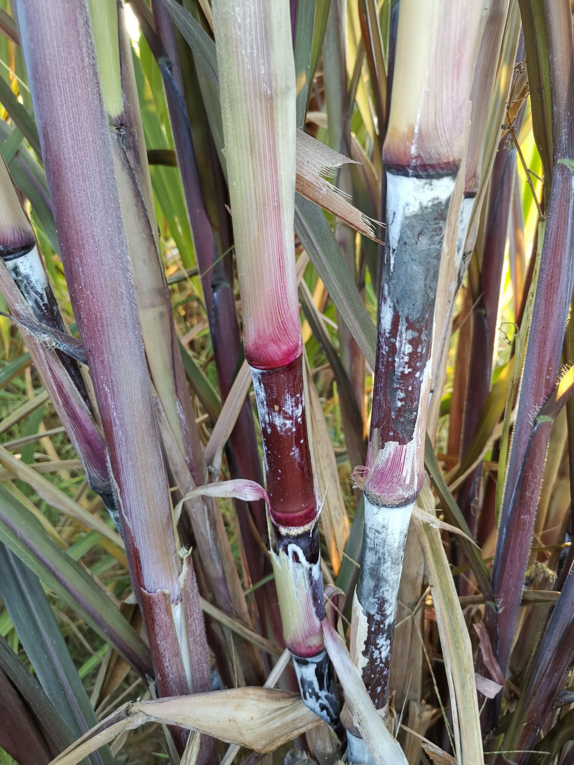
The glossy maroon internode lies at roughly 41.8 cm from the camera.
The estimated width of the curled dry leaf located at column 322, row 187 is 2.8 cm.
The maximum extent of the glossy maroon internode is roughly 8.0 cm.
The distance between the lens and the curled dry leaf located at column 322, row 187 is 38.2 cm.
